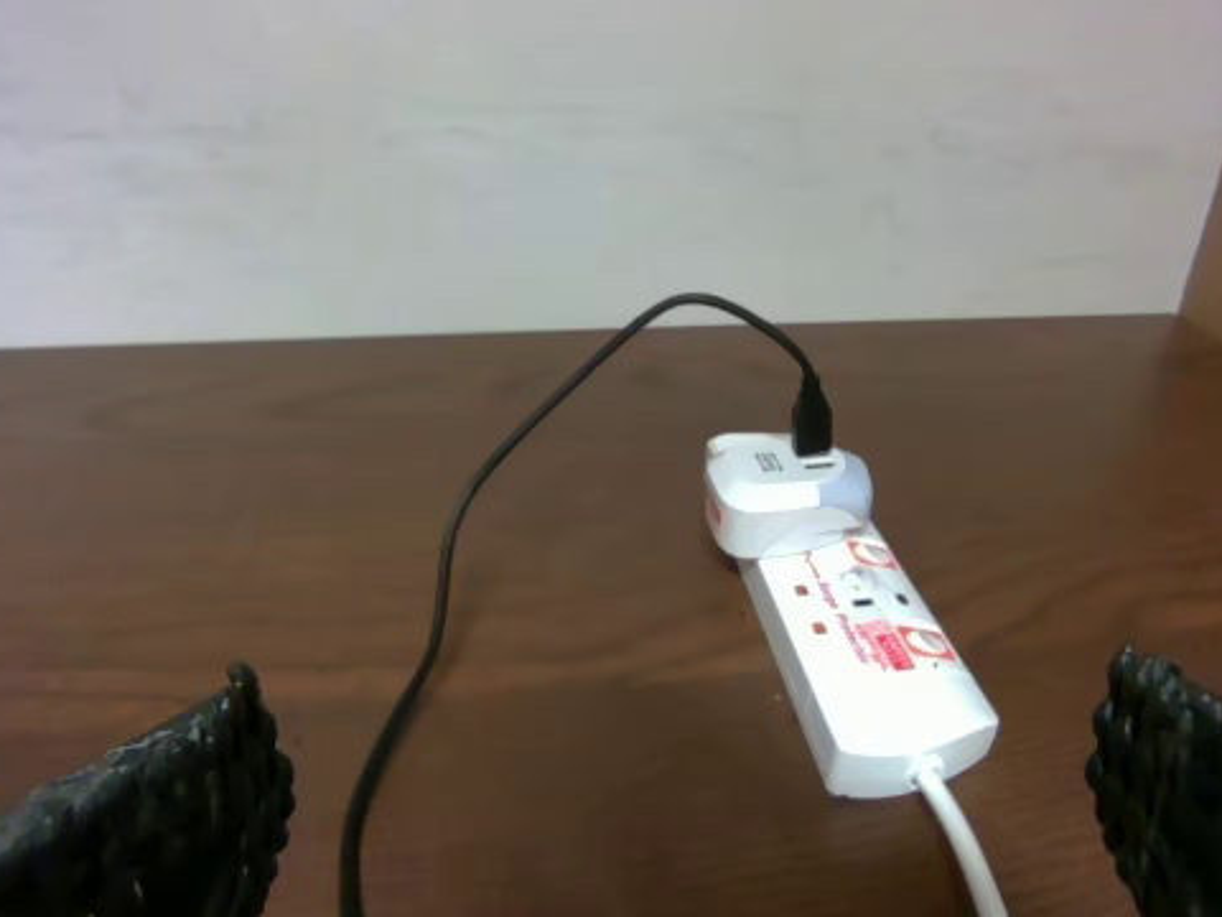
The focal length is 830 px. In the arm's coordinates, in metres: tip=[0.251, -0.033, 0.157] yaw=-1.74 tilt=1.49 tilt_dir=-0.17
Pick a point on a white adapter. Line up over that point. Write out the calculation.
White adapter: pixel (782, 485)
Going straight down, the gripper lands: below the image
Error right in the image ≈ 0.047 m
Error up in the image ≈ 0.229 m
Image right, in the arm's axes = (cos(yaw), sin(yaw)) = (cos(-1.74), sin(-1.74)) = (-0.168, -0.986)
Image up, in the arm's axes = (-sin(yaw), cos(yaw)) = (0.986, -0.168)
Move = error right × image right + error up × image up = 0.047 × (-0.168, -0.986) + 0.229 × (0.986, -0.168) = (0.218, -0.085) m
New position = tip + move = (0.251, -0.033) + (0.218, -0.085) = (0.469, -0.118) m
Length of the move = √(0.218² + (-0.085)²) = 0.234 m
Already lined up (within 0.02 m)? 0.234 ≥ 0.02, so no
